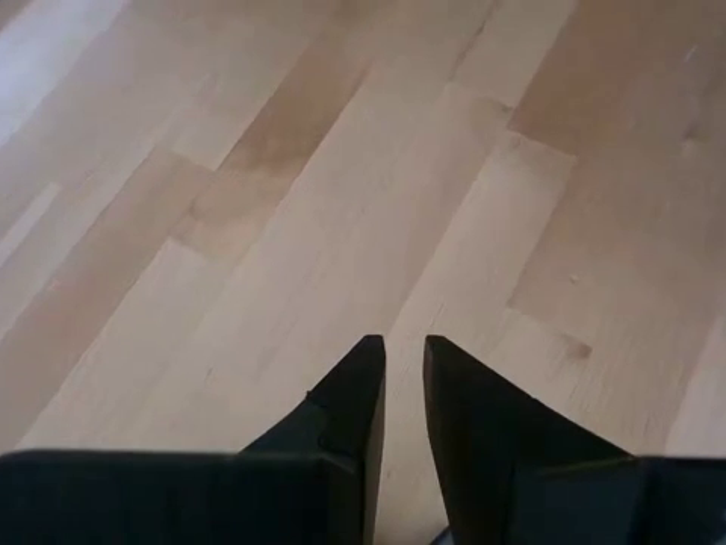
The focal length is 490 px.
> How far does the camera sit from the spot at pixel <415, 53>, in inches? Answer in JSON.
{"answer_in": 12.7}
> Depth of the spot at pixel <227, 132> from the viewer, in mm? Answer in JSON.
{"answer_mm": 311}
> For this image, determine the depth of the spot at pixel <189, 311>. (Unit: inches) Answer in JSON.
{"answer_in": 10.7}
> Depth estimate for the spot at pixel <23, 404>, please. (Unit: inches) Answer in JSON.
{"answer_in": 10.1}
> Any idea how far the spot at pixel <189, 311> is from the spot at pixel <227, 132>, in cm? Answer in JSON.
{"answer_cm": 11.8}
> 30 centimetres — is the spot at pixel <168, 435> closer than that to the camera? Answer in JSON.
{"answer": true}
